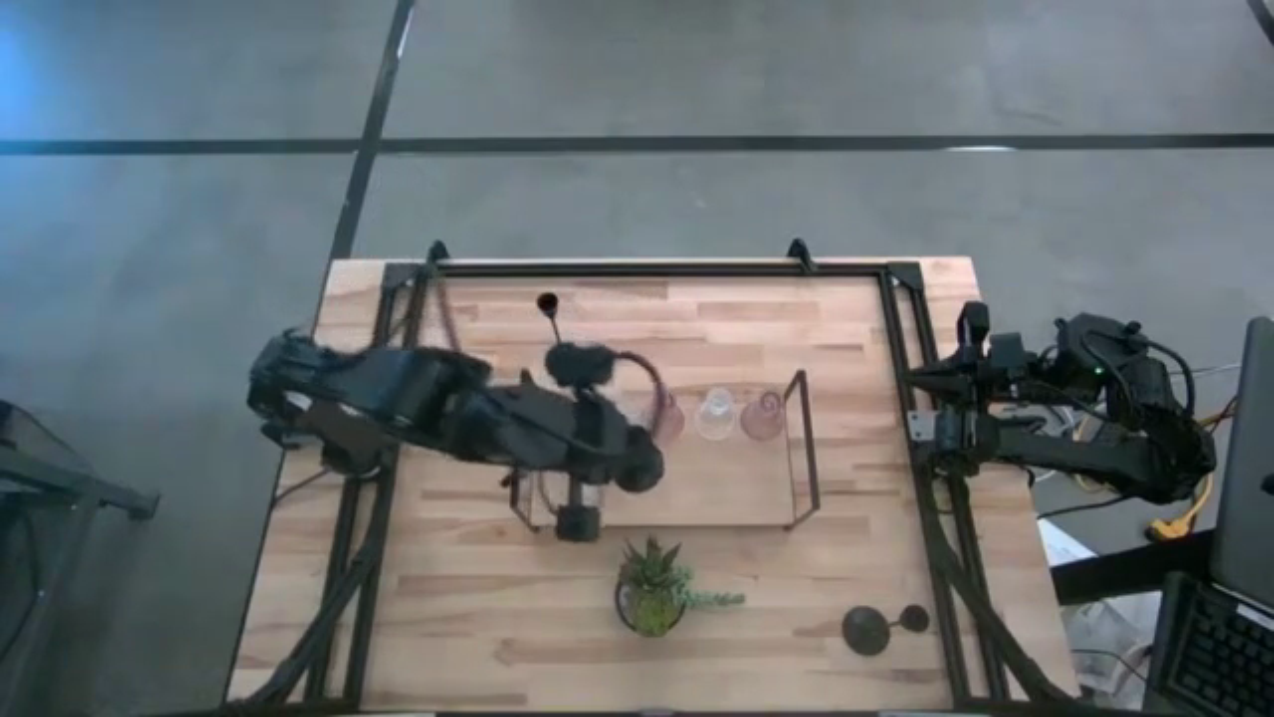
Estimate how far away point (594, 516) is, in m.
0.569
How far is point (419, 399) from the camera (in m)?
0.508
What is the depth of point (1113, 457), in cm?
87.4
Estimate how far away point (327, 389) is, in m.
0.551
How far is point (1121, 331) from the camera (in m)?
0.649
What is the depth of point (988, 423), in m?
0.706
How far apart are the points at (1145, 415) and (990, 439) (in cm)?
16.4
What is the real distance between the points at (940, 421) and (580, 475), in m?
0.605
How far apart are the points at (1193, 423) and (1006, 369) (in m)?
0.289
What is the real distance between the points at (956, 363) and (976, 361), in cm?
2.3
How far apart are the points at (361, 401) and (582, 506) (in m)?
0.208
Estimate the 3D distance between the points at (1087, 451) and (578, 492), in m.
0.744
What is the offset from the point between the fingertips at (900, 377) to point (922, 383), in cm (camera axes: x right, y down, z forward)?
1.9, 0.7, -1.9
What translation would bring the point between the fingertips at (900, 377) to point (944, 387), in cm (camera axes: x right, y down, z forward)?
3.9, 1.1, -3.1
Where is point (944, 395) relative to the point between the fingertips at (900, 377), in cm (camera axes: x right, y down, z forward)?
4.9, 2.2, -1.0
